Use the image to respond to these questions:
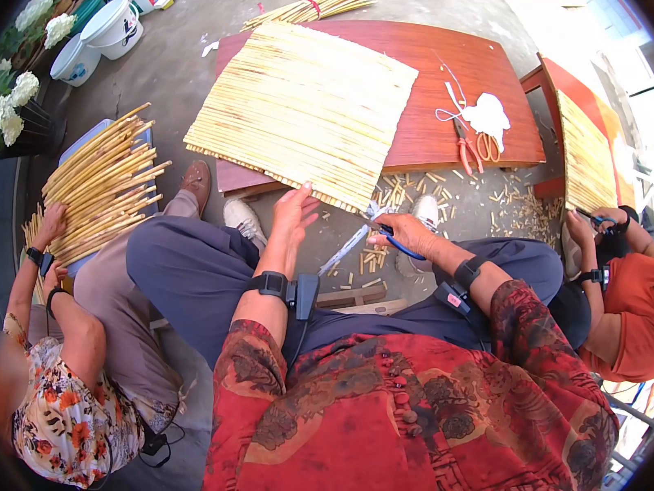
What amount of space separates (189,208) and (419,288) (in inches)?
26.91

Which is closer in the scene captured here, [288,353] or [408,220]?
[288,353]

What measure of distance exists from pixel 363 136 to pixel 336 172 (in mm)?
96

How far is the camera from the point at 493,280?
31.9cm

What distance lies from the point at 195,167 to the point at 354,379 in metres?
0.695

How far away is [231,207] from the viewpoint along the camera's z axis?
64.6cm

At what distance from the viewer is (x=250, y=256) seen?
49.0 centimetres

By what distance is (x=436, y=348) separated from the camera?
0.882 ft

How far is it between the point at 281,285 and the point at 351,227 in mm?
398

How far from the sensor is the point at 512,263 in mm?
348

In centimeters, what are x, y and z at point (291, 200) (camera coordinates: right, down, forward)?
(-6.1, -7.8, 42.6)

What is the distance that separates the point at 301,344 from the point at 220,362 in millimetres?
125

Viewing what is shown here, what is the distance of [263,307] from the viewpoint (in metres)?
0.318

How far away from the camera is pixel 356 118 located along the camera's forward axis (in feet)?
1.511

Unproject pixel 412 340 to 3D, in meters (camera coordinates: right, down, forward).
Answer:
(0.106, 0.118, 0.285)

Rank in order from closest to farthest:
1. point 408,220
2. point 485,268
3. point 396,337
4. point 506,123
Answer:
1. point 396,337
2. point 485,268
3. point 408,220
4. point 506,123

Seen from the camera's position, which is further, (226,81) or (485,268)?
(226,81)

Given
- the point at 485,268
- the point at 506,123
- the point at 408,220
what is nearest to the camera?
the point at 485,268

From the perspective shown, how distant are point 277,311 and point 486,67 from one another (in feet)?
2.711

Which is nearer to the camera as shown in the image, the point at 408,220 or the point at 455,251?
the point at 455,251

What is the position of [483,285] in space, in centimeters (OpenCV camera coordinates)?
(23.9, 6.2, 32.8)

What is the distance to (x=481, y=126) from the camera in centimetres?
49.9

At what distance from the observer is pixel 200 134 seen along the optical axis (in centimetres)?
45.6
